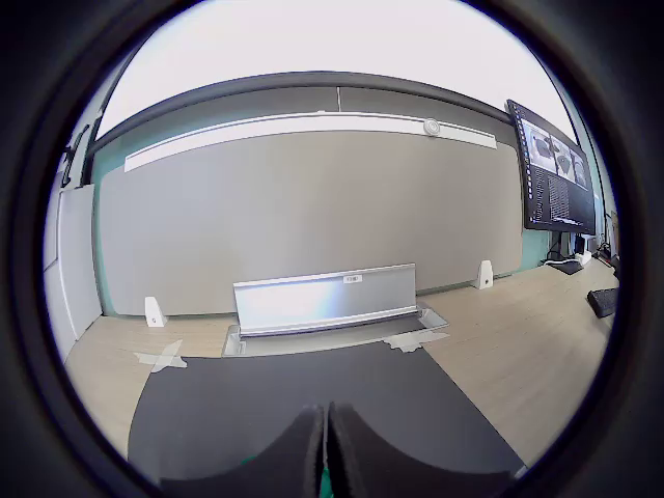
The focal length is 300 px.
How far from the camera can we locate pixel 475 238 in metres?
0.535

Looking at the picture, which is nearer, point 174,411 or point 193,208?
point 174,411

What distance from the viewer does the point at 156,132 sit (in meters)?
0.396

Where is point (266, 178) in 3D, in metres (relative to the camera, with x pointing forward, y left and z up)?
(0.444, 0.109, 0.124)

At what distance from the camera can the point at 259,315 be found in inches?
18.67

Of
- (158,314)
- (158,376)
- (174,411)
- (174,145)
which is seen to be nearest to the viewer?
(174,411)

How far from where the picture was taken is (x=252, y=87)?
38.1 cm

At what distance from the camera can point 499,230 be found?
1.782 ft

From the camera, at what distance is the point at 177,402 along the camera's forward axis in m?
0.245

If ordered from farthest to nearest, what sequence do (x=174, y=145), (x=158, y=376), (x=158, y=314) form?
(x=158, y=314) > (x=174, y=145) > (x=158, y=376)

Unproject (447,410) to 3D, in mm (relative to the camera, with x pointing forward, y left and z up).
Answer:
(238, -118, -160)

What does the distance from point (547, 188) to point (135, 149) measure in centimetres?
98.4

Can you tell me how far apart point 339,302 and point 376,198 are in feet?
0.600

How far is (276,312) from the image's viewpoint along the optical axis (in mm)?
478

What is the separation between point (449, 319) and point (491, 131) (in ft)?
1.398

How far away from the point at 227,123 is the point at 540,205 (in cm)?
71.0

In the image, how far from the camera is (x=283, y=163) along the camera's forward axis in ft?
1.450

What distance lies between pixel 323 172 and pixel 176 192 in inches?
10.07

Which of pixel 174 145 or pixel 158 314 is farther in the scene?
pixel 158 314

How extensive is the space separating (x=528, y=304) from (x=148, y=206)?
2.465 ft

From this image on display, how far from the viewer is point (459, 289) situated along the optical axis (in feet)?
1.889

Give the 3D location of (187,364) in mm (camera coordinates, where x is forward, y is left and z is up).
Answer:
(336, 212, -154)
